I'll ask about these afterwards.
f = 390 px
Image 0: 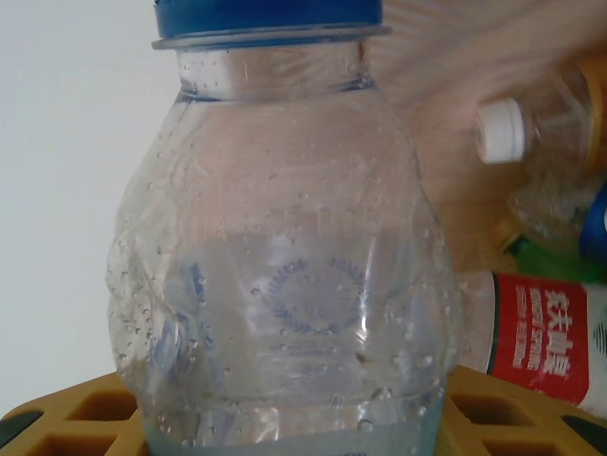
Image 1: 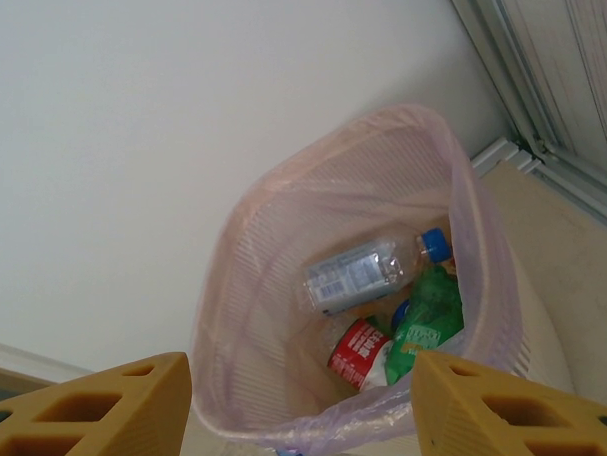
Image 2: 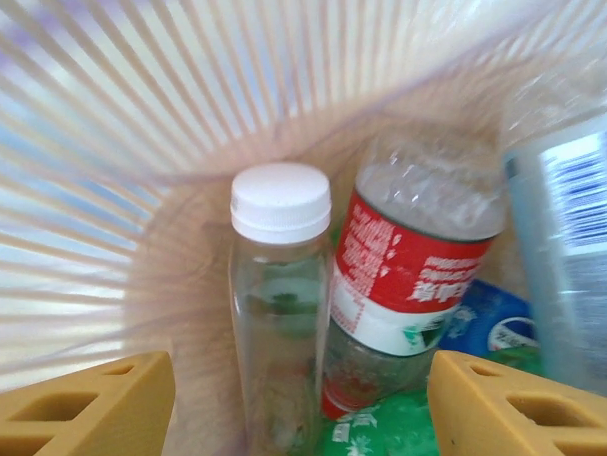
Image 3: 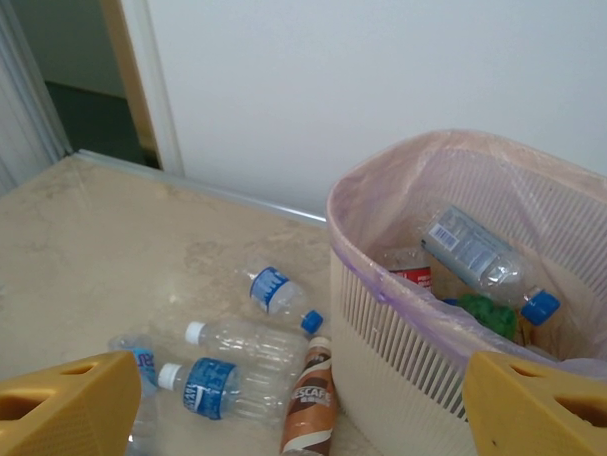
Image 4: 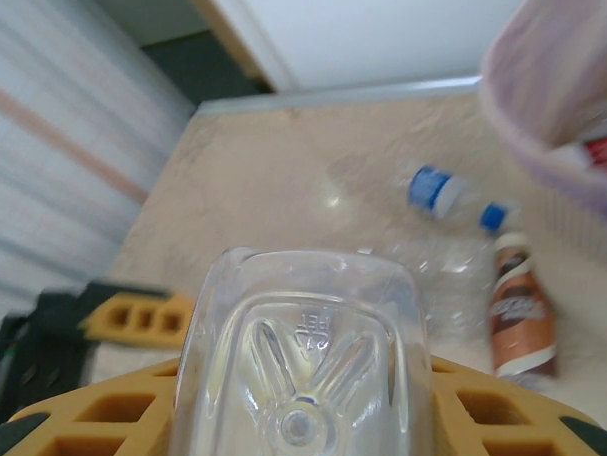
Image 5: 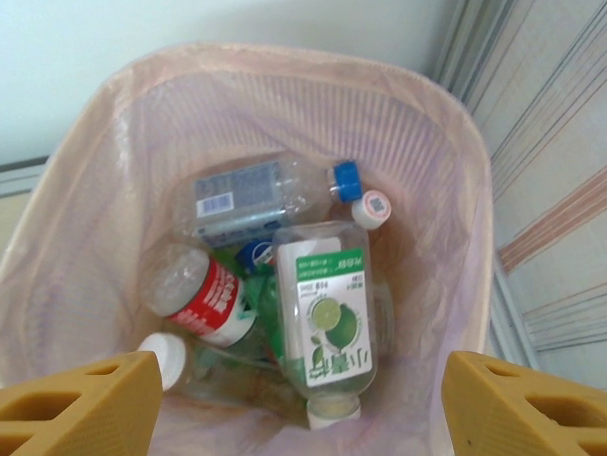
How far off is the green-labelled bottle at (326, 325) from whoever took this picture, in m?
0.276 meters
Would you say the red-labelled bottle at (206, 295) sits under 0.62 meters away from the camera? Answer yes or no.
yes
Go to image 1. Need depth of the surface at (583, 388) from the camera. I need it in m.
0.388 meters
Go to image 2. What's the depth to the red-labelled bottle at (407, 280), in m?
0.153 meters
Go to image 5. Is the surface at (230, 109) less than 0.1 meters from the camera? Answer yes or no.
no
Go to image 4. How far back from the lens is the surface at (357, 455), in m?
0.067 meters
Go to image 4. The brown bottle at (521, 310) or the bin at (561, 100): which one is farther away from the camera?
the brown bottle
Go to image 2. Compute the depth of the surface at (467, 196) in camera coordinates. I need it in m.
0.138 meters
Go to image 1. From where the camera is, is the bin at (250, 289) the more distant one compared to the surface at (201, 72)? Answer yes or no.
no
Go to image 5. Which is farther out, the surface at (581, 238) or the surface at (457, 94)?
the surface at (457, 94)
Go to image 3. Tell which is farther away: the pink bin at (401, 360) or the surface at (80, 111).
the surface at (80, 111)
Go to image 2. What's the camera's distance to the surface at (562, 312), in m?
0.115 meters
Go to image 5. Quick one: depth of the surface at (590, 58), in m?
0.332 meters
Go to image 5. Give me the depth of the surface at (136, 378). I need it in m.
0.082 meters
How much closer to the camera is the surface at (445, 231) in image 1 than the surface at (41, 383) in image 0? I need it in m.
0.077 meters
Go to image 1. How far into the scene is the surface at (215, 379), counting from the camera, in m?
0.318 meters
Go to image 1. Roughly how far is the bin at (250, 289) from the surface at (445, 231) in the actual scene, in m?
0.202 meters
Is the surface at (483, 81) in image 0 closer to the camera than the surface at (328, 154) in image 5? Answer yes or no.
yes
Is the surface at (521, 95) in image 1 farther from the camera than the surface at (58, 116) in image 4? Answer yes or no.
no
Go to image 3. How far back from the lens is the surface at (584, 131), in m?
0.570 meters
